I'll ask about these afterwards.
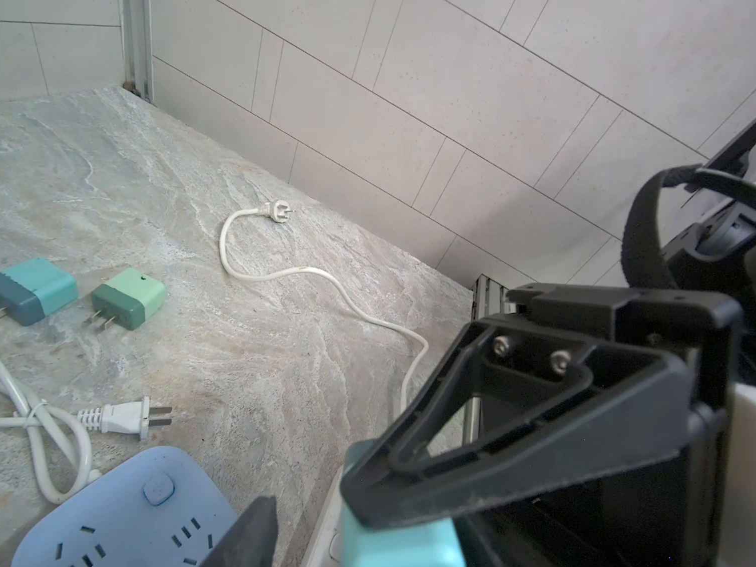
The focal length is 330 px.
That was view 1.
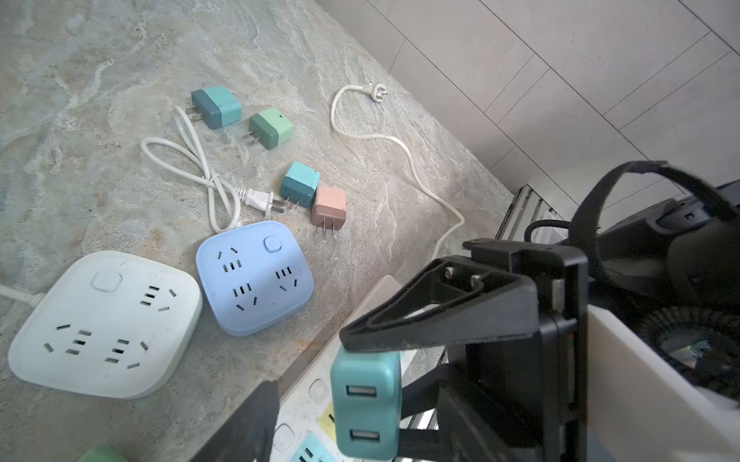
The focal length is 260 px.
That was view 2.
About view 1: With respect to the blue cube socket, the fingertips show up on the right side of the frame.
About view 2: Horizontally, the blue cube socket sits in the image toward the left.
